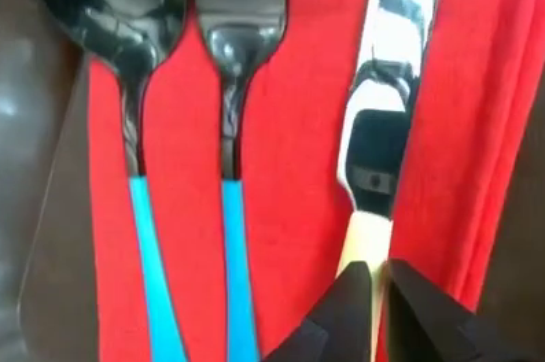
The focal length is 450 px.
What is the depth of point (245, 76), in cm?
11.8
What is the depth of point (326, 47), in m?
0.11
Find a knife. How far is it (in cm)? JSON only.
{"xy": [400, 3], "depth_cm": 10.3}
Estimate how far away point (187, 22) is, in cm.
11.8
